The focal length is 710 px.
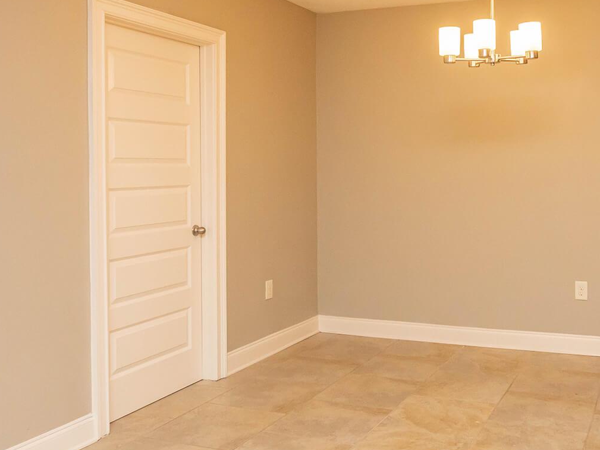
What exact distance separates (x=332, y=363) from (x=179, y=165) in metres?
1.65

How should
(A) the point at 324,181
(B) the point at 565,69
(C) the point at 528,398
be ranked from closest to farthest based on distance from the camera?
1. (C) the point at 528,398
2. (B) the point at 565,69
3. (A) the point at 324,181

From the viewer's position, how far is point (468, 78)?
4953mm

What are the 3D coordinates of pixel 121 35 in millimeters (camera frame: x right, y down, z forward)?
(-897, -978, 3735)

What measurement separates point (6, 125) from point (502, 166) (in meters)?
3.18

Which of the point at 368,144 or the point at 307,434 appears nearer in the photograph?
the point at 307,434

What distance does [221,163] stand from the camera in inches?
173

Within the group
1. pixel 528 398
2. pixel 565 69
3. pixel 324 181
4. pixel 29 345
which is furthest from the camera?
pixel 324 181

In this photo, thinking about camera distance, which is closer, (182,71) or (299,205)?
(182,71)

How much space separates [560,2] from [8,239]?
367 centimetres

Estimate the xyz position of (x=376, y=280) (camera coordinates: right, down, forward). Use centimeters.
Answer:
(60, 41, 542)

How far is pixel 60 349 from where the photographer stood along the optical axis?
3.44 m

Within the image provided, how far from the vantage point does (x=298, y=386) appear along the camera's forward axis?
14.1 feet

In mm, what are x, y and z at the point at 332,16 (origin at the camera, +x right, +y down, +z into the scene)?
(263, -1627, 5433)

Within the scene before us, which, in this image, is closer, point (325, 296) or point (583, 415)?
point (583, 415)

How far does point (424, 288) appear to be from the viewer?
525 cm

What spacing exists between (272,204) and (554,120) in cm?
205

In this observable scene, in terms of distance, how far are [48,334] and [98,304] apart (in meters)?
0.29

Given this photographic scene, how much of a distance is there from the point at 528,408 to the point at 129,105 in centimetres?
265

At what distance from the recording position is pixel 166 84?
4.06 metres

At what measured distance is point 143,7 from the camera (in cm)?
376

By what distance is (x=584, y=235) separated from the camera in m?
4.65

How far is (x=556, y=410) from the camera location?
367cm
